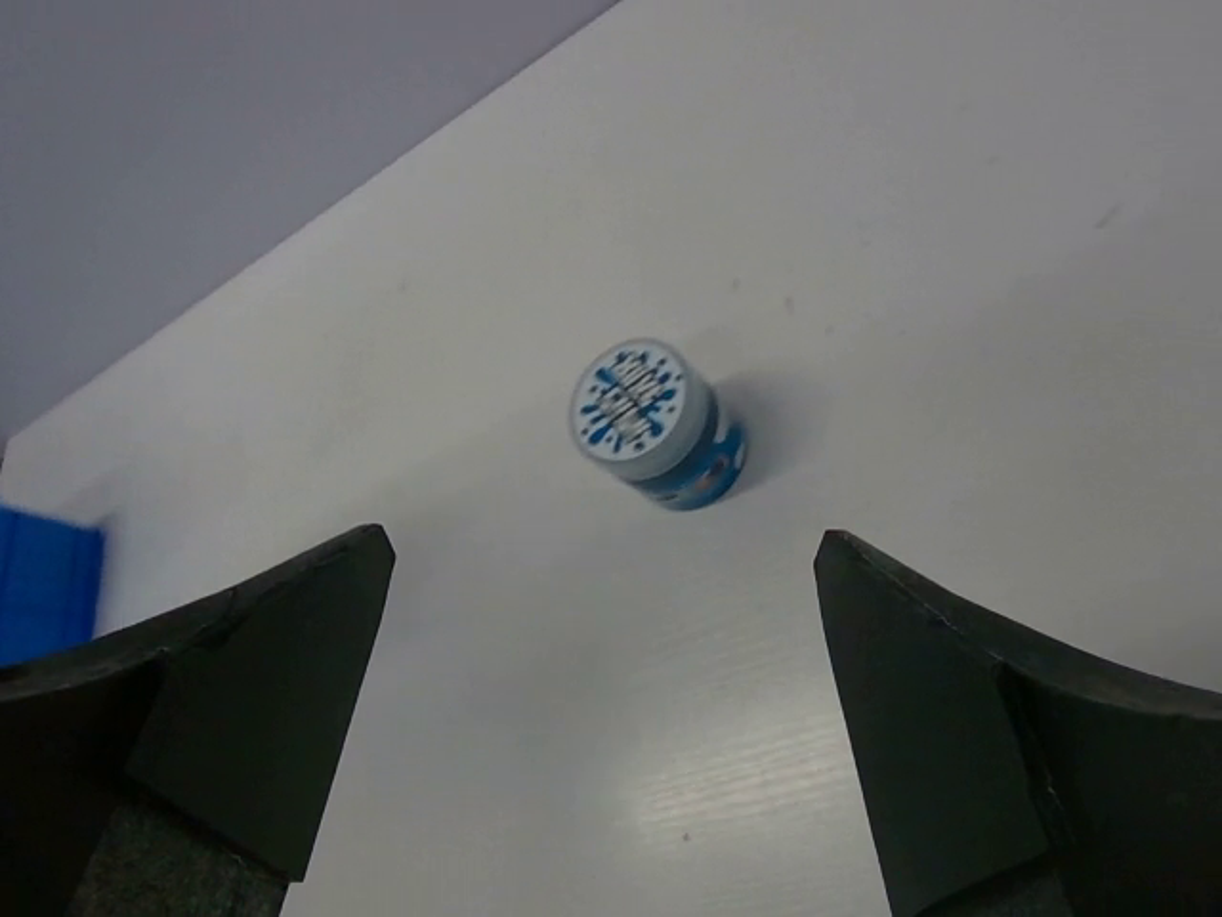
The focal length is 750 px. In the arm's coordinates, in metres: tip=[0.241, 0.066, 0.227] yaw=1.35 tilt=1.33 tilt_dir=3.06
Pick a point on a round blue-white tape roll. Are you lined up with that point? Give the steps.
Round blue-white tape roll: pixel (646, 419)
Going straight down, the gripper lands at: (872, 675)
Gap right in the image ≈ -0.068 m
Gap up in the image ≈ 0.106 m
Image right, in the arm's axes = (cos(yaw), sin(yaw)) = (cos(1.35), sin(1.35)) = (0.219, 0.976)
Image up, in the arm's axes = (-sin(yaw), cos(yaw)) = (-0.976, 0.219)
Move = gap right × image right + gap up × image up = -0.068 × (0.219, 0.976) + 0.106 × (-0.976, 0.219) = (-0.118, -0.043) m
New position = tip + move = (0.241, 0.066) + (-0.118, -0.043) = (0.123, 0.023) m
Distance to move = √((-0.118)² + (-0.043)²) = 0.126 m
Lined up (within 0.02 m)? 0.126 ≥ 0.02, so no
